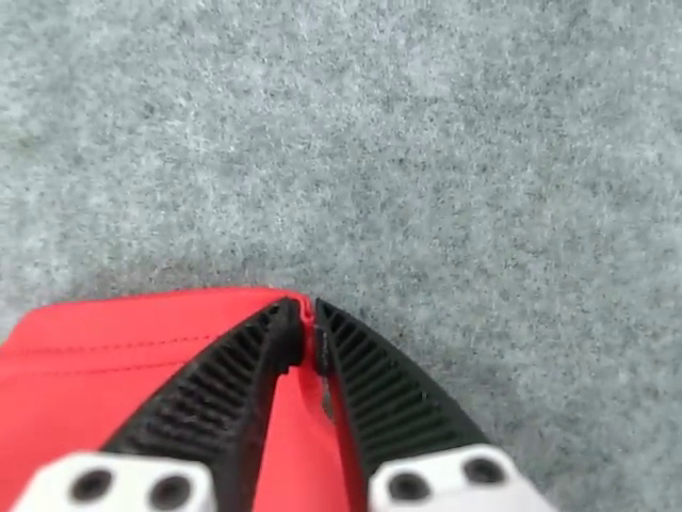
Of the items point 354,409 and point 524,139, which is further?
point 524,139

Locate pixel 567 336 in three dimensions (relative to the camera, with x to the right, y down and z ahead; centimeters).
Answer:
(7.1, 2.6, 14.8)

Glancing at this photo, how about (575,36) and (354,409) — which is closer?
(354,409)

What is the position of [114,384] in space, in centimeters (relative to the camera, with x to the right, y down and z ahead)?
(-6.0, 3.7, 13.3)

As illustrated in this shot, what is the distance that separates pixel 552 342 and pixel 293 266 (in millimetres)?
82

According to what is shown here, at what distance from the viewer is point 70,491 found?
7.1cm

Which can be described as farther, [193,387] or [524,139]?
[524,139]

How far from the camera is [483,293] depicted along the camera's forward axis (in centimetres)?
14.6

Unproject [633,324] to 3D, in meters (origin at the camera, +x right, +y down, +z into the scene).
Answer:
(0.092, 0.023, 0.150)

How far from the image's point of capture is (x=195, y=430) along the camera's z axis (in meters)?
0.086

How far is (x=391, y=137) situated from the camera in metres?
0.146

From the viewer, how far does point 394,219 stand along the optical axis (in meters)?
0.146

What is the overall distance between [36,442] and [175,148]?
89 millimetres

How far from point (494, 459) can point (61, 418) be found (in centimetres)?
11.3

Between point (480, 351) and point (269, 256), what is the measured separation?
0.227 feet

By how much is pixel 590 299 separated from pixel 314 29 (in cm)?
11.7

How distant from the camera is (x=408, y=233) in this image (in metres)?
0.146

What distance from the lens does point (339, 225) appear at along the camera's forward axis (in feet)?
0.475

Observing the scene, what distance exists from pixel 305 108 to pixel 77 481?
0.110 m

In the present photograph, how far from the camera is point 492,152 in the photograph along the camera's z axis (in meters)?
0.149

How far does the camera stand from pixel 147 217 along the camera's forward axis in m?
0.140
